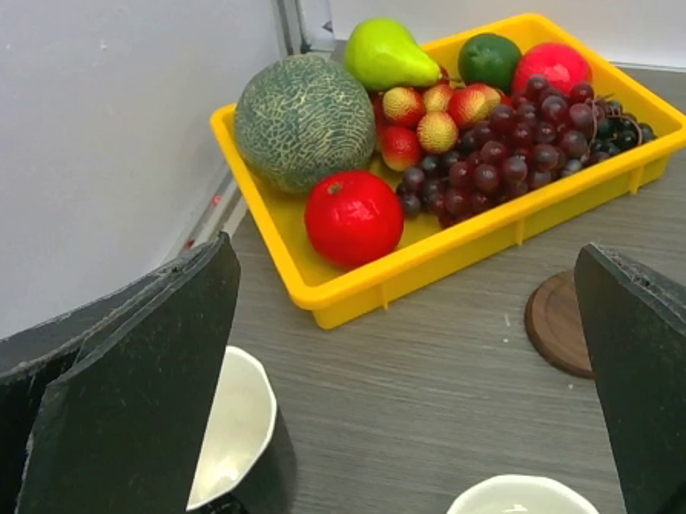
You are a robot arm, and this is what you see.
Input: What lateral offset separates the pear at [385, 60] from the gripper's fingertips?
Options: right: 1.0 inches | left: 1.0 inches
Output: left: 1.0 inches
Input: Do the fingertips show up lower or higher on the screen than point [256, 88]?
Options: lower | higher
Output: lower
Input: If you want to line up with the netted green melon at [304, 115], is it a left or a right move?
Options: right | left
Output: left
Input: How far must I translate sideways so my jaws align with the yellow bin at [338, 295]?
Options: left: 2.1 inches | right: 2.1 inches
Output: left: 2.1 inches
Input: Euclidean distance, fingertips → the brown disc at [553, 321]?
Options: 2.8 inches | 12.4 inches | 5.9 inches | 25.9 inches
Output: 12.4 inches
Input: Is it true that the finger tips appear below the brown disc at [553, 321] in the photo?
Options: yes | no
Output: no
